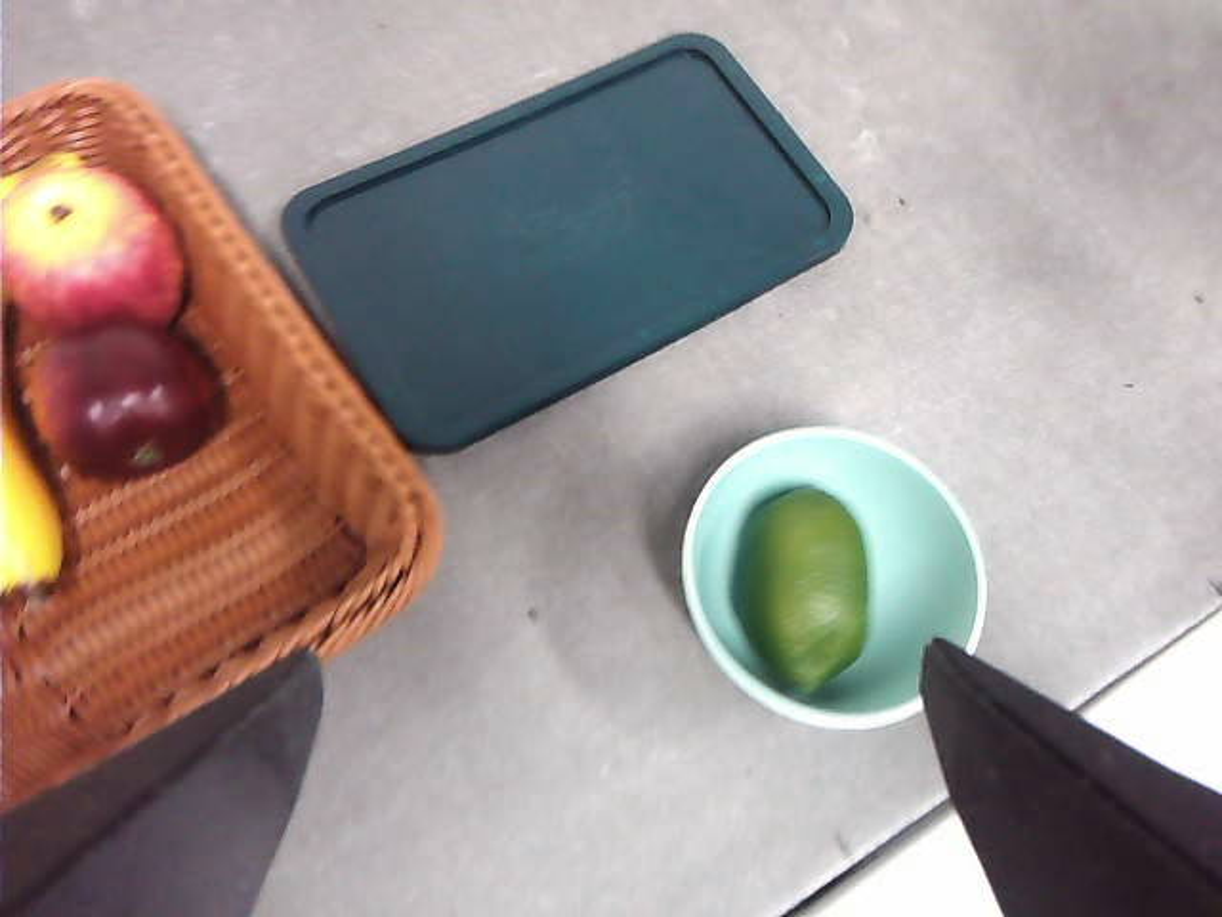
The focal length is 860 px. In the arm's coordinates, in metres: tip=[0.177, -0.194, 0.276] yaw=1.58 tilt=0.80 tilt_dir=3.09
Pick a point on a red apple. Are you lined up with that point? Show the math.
Red apple: at (86, 243)
Spot straight below the gripper: (593, 798)
Offset right in the picture ≈ -0.205 m
Offset up in the picture ≈ 0.201 m
Picture right, in the arm's axes = (cos(yaw), sin(yaw)) = (cos(1.58), sin(1.58)) = (-0.009, 1.000)
Picture up, in the arm's axes = (-sin(yaw), cos(yaw)) = (-1.000, -0.009)
Move = offset right · picture right + offset up · picture up = -0.205 · (-0.009, 1.000) + 0.201 · (-1.000, -0.009) = (-0.199, -0.207) m
Target = tip + move = (0.177, -0.194) + (-0.199, -0.207) = (-0.022, -0.401) m
Length of the move = √((-0.199)² + (-0.207)²) = 0.287 m
Lined up (within 0.02 m)? 0.287 ≥ 0.02, so no
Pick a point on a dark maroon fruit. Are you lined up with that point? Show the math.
Dark maroon fruit: at (126, 398)
Spot straight below the gripper: (593, 798)
Offset right in the picture ≈ -0.183 m
Offset up in the picture ≈ 0.141 m
Picture right, in the arm's axes = (cos(yaw), sin(yaw)) = (cos(1.58), sin(1.58)) = (-0.009, 1.000)
Picture up, in the arm's axes = (-sin(yaw), cos(yaw)) = (-1.000, -0.009)
Move = offset right · picture right + offset up · picture up = -0.183 · (-0.009, 1.000) + 0.141 · (-1.000, -0.009) = (-0.139, -0.184) m
Target = tip + move = (0.177, -0.194) + (-0.139, -0.184) = (0.038, -0.378) m
Length of the move = √((-0.139)² + (-0.184)²) = 0.231 m
Lined up (within 0.02 m)? 0.231 ≥ 0.02, so no
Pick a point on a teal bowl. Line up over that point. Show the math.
Teal bowl: at (938, 554)
Spot straight below the gripper: (593, 798)
Offset right in the picture ≈ 0.141 m
Offset up in the picture ≈ 0.090 m
Picture right, in the arm's axes = (cos(yaw), sin(yaw)) = (cos(1.58), sin(1.58)) = (-0.009, 1.000)
Picture up, in the arm's axes = (-sin(yaw), cos(yaw)) = (-1.000, -0.009)
Move = offset right · picture right + offset up · picture up = 0.141 · (-0.009, 1.000) + 0.090 · (-1.000, -0.009) = (-0.091, 0.140) m
Target = tip + move = (0.177, -0.194) + (-0.091, 0.140) = (0.086, -0.054) m
Length of the move = √((-0.091)² + 0.140²) = 0.167 m
Lined up already (within 0.02 m)? 0.167 ≥ 0.02, so no
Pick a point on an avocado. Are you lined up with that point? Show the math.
Avocado: at (804, 583)
Spot straight below the gripper: (593, 798)
Offset right in the picture ≈ 0.083 m
Offset up in the picture ≈ 0.075 m
Picture right, in the arm's axes = (cos(yaw), sin(yaw)) = (cos(1.58), sin(1.58)) = (-0.009, 1.000)
Picture up, in the arm's axes = (-sin(yaw), cos(yaw)) = (-1.000, -0.009)
Move = offset right · picture right + offset up · picture up = 0.083 · (-0.009, 1.000) + 0.075 · (-1.000, -0.009) = (-0.076, 0.082) m
Target = tip + move = (0.177, -0.194) + (-0.076, 0.082) = (0.101, -0.112) m
Length of the move = √((-0.076)² + 0.082²) = 0.112 m
Lined up (within 0.02 m)? 0.112 ≥ 0.02, so no
